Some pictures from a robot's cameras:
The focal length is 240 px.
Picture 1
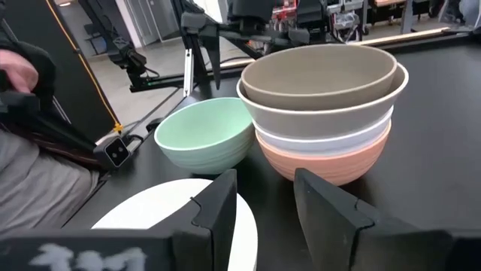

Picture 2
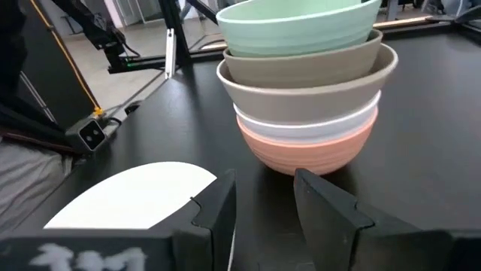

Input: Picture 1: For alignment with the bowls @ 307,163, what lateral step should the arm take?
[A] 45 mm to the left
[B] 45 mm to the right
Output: [B]
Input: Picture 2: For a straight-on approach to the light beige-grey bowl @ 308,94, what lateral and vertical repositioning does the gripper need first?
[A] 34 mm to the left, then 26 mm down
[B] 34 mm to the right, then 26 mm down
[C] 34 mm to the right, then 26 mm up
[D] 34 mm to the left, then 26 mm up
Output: [C]
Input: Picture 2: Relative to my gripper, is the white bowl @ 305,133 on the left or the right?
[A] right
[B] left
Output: [A]
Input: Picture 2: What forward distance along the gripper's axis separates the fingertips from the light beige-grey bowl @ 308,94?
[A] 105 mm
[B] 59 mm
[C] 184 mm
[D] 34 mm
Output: [B]
